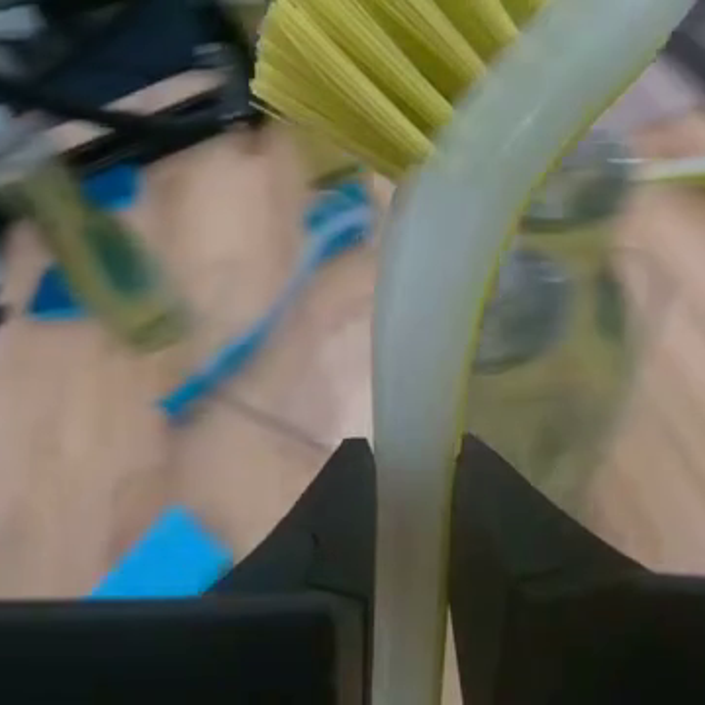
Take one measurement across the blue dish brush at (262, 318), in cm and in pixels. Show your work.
Real span ~ 24.9 cm
Edges: (185, 418), (363, 190)
Span in pixels = sqrt((363 - 185)**2 + (418 - 190)**2) = 289 px
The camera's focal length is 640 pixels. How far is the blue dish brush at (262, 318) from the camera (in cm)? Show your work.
Depth = focal length * real span / span in pixels = 640 * 24.9 / 289 = 55.1 cm
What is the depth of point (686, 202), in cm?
48.0
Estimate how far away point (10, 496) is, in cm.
52.1
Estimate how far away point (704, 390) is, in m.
0.39
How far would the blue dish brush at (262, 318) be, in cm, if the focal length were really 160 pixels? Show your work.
Depth = focal length * real span / span in pixels = 160 * 24.9 / 289 = 13.8 cm
